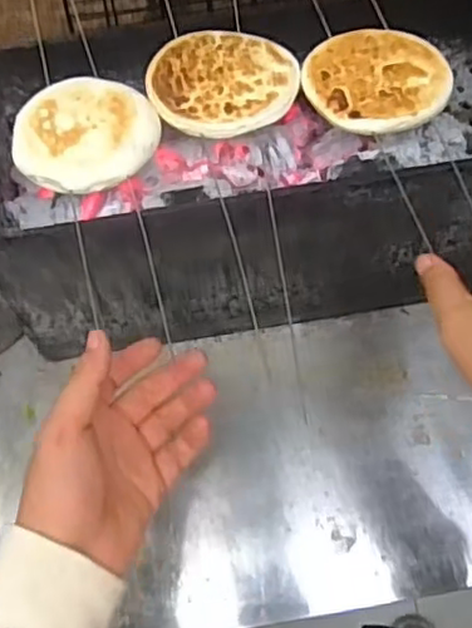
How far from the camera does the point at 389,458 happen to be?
71.0cm

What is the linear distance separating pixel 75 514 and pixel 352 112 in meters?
0.34

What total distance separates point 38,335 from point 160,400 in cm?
22.3

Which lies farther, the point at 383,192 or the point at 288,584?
the point at 288,584

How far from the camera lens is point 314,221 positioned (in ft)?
1.90

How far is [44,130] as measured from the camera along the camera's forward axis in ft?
1.78

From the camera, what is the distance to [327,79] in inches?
21.88

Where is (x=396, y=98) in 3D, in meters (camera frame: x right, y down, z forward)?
(0.123, -0.166, 0.550)

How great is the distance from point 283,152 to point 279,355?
0.724 feet

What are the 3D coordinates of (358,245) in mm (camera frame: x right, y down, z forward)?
(104, -60, 626)

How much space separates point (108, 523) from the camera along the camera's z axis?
437mm

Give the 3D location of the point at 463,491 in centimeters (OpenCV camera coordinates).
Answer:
(20.4, 15.6, 69.5)

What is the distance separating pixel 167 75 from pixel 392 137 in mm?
197

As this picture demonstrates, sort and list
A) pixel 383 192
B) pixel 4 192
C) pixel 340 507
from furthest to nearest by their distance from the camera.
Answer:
pixel 340 507 → pixel 4 192 → pixel 383 192

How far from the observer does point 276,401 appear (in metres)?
0.73

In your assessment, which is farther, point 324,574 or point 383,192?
point 324,574

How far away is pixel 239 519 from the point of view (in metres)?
0.70

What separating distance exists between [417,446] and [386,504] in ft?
0.20

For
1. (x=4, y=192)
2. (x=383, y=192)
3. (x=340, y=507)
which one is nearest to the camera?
(x=383, y=192)

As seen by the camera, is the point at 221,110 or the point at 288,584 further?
the point at 288,584

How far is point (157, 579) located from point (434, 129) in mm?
462

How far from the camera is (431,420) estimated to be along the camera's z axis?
71.5 cm

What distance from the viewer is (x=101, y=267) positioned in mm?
590
